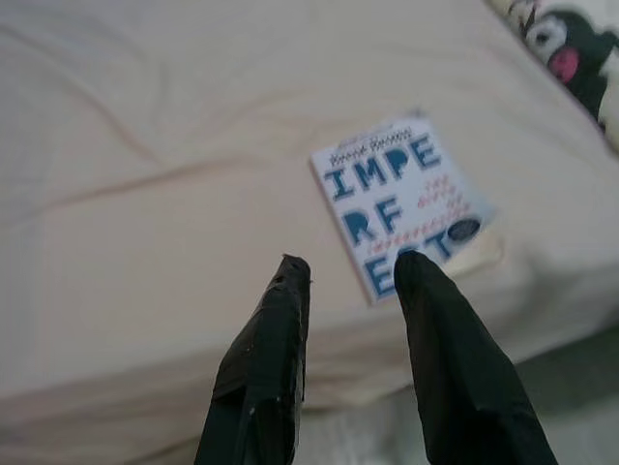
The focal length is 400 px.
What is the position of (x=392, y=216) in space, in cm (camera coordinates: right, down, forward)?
(8.4, -1.8, 42.5)

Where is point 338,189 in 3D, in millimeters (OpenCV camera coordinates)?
(28, -51, 451)

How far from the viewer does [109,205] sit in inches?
17.52

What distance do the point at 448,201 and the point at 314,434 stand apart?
52.2cm

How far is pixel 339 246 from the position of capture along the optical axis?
0.42 metres

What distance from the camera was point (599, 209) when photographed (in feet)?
1.47

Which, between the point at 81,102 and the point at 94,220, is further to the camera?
the point at 81,102

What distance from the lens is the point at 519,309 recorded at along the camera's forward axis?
0.43m

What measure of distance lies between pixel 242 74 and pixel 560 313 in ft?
1.69

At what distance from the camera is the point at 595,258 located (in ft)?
1.38

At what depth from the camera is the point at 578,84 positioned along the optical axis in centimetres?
53.6

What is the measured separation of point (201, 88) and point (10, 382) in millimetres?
403

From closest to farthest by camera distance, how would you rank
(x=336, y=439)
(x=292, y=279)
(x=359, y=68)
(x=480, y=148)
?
1. (x=292, y=279)
2. (x=480, y=148)
3. (x=359, y=68)
4. (x=336, y=439)

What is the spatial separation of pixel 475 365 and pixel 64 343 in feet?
1.33

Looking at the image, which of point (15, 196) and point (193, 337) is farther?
point (15, 196)

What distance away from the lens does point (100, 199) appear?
1.473 feet

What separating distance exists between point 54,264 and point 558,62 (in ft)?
2.26

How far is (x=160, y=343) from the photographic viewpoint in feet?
1.22

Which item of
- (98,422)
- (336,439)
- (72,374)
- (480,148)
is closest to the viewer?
(72,374)

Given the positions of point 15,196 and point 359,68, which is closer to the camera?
point 15,196

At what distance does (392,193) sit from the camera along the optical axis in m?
0.44

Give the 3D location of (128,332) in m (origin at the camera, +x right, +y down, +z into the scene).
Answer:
(-0.178, 0.094, 0.375)

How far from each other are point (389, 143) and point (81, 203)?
14.23 inches
